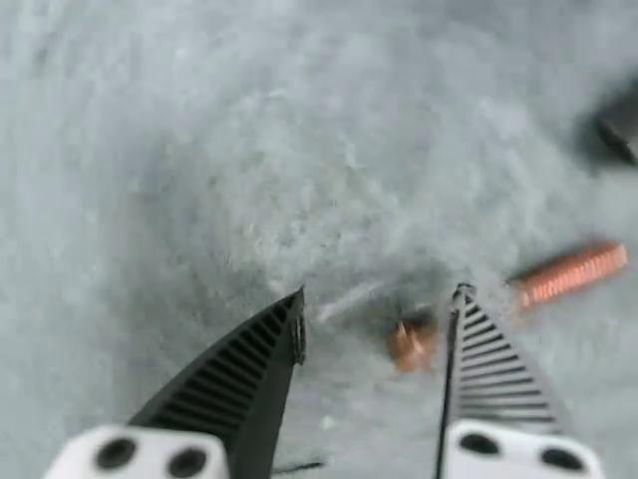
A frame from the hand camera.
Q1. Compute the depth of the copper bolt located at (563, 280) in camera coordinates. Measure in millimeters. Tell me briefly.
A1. Estimated at 143 mm.

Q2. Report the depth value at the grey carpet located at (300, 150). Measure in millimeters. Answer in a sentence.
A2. That's 167 mm.

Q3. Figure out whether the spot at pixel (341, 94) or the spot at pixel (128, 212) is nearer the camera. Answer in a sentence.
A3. The spot at pixel (341, 94) is nearer.

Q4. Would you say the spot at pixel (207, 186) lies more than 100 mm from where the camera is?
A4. yes

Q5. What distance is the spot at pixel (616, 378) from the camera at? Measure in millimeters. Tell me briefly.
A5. About 148 mm from the camera.

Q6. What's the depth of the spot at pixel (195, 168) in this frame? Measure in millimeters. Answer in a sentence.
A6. It's 184 mm away.

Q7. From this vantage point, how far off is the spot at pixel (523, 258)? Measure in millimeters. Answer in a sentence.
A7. It's 150 mm away.

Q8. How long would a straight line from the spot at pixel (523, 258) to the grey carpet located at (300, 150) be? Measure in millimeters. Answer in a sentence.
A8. They're about 86 mm apart.

